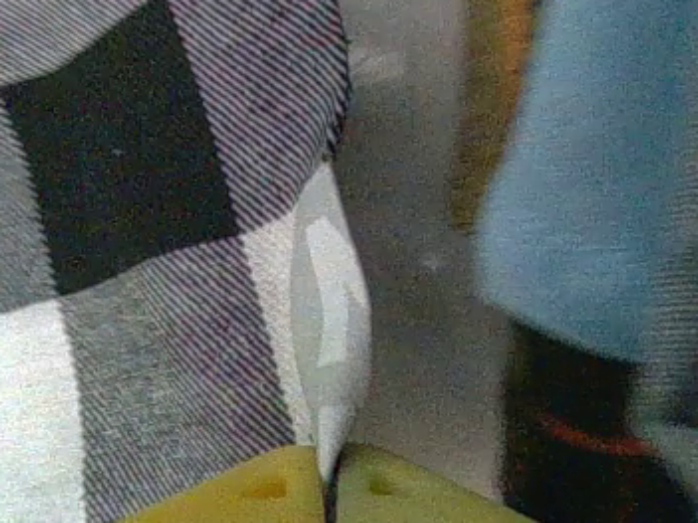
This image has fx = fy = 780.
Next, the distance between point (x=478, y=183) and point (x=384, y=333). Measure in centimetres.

3.9 centimetres

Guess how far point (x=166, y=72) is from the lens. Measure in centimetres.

11.3 centimetres

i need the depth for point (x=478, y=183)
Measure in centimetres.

10.1 centimetres

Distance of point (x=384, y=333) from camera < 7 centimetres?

no

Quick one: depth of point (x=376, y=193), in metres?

0.129 metres

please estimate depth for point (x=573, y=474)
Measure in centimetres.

9.5 centimetres

